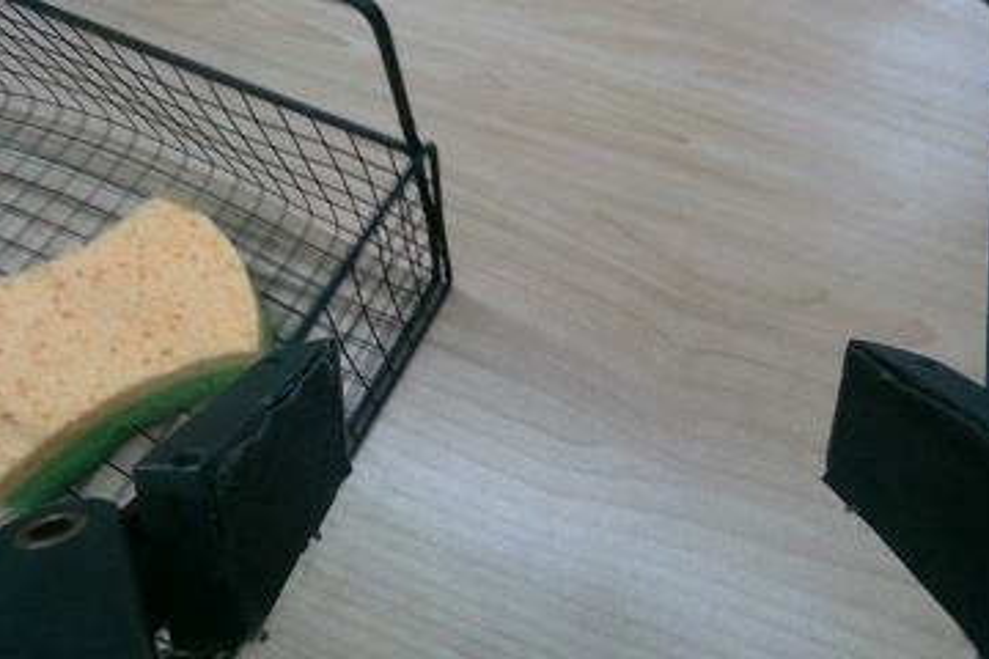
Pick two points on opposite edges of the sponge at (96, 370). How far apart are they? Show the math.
True size: about 6.5 cm
Opposite edges: (46, 264), (128, 438)
Size in pixels = sqrt((128 - 46)^2 + (438 - 264)^2) = 192 px
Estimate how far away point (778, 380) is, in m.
0.22
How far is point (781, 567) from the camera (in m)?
0.19
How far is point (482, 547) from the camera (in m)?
0.19
